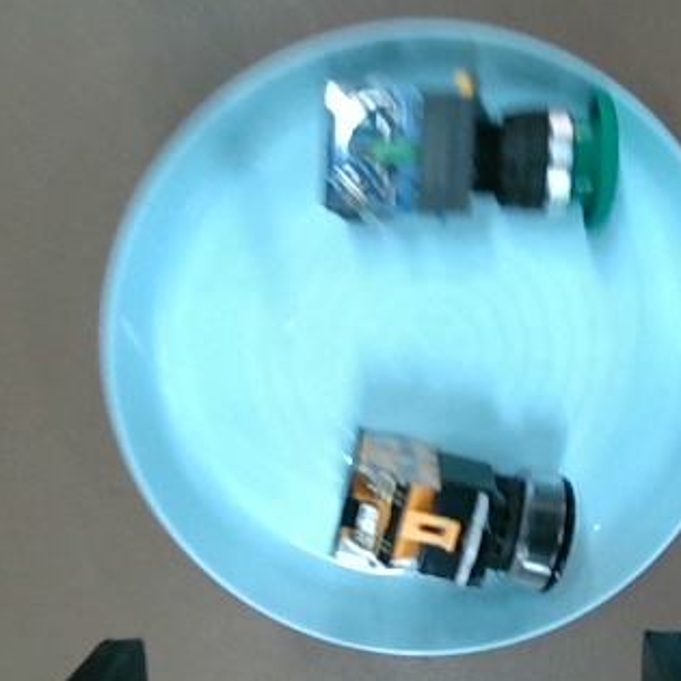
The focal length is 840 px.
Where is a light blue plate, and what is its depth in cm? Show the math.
Pixel: (519, 338)
Endpoints: (423, 20), (423, 653)
Span in the image = 653 - 20 = 633 px
Real span: about 18.5 cm
Distance from the camera = focal length * real span / span in the image = 840 * 18.5 / 633 = 24.5 cm
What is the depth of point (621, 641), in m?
0.279
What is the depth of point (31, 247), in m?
0.249
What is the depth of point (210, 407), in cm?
25.6
